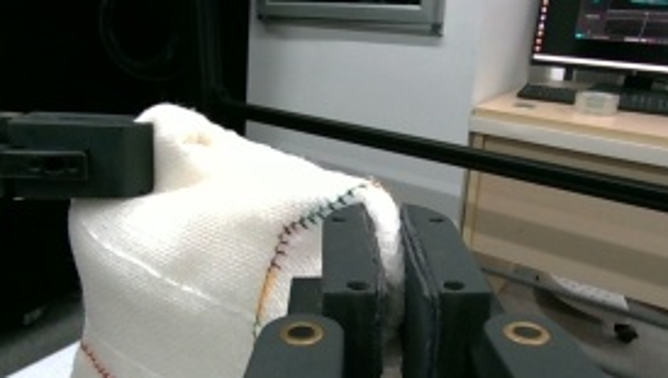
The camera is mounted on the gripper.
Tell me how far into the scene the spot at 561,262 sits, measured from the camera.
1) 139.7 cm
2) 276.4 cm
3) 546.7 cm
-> 1)
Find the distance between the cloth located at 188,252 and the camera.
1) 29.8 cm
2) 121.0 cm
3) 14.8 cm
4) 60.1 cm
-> 3)
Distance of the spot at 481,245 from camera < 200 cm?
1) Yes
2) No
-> 1)
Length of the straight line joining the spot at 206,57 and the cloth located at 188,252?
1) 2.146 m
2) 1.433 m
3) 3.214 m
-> 2)
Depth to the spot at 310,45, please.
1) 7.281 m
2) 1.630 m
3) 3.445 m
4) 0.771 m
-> 2)
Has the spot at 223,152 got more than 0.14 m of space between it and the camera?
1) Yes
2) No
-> 1)
